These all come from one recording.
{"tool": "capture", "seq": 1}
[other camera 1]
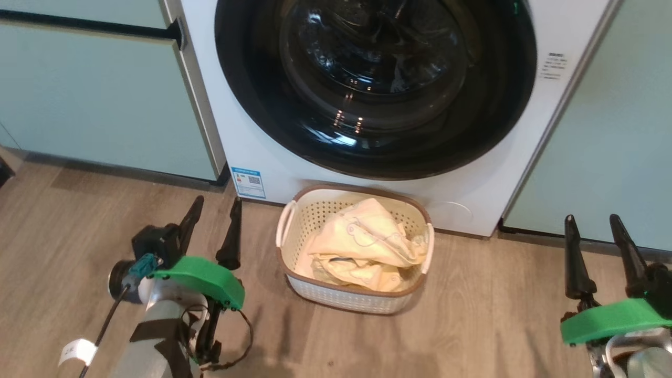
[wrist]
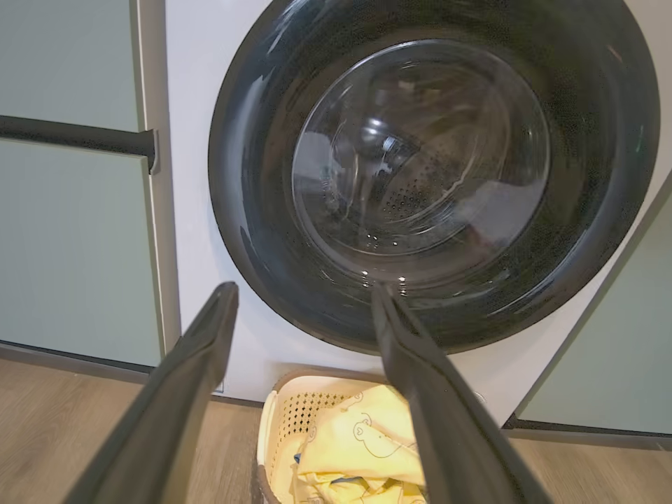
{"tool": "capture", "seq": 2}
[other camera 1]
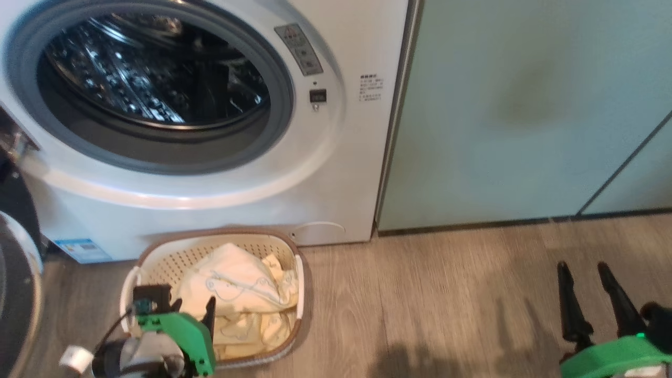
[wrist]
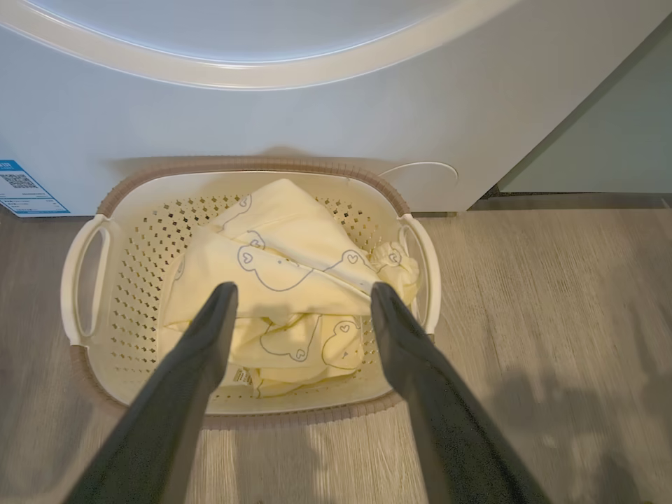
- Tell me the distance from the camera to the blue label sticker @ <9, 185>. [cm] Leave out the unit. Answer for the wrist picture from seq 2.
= 33
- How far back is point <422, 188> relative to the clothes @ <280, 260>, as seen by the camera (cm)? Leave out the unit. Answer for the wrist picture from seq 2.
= 13
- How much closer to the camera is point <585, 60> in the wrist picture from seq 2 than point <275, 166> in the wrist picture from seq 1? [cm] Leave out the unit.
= 14
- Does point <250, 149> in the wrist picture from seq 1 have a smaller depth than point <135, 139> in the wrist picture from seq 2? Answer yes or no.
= no
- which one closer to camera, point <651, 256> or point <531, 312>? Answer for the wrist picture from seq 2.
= point <531, 312>
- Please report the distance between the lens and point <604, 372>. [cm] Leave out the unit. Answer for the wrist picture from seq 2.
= 48
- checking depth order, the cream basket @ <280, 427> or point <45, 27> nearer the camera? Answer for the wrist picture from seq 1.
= point <45, 27>
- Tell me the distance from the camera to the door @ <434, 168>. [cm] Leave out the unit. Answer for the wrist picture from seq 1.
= 44
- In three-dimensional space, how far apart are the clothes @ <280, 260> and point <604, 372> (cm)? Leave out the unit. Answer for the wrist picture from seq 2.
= 47
